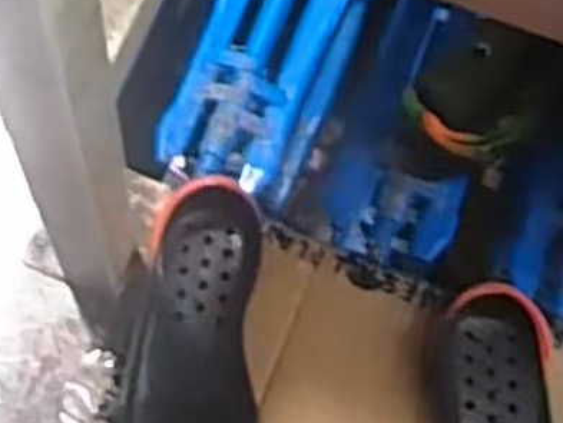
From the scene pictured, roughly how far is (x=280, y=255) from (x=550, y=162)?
0.254 metres

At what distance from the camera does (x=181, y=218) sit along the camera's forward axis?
742 millimetres

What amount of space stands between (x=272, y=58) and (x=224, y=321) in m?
0.244

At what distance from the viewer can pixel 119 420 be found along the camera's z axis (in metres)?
0.708

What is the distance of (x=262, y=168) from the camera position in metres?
0.846

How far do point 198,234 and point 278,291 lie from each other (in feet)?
0.226

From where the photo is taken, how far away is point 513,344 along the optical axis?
2.414ft

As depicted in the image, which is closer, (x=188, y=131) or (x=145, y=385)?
(x=145, y=385)

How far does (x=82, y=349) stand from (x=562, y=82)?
43.2 cm

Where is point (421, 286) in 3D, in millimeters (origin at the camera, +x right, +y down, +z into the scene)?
(97, 52, 763)

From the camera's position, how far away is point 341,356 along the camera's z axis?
0.744m

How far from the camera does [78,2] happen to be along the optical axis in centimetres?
39.3

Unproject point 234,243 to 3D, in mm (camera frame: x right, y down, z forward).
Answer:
(-32, 22, 740)

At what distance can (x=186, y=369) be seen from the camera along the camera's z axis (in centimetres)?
71.6

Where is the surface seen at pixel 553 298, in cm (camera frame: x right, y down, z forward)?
(19.7, 6.4, 80.1)

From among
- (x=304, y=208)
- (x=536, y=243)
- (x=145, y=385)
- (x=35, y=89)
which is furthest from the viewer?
(x=304, y=208)

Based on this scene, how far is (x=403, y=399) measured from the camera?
0.735 m

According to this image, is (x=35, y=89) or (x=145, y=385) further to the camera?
(x=145, y=385)

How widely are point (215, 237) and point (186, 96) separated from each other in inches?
6.15

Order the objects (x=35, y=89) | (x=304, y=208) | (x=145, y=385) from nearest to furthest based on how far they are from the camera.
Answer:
(x=35, y=89) < (x=145, y=385) < (x=304, y=208)

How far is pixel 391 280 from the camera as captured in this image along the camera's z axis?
30.00 inches

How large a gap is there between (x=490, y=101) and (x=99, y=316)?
1.011ft
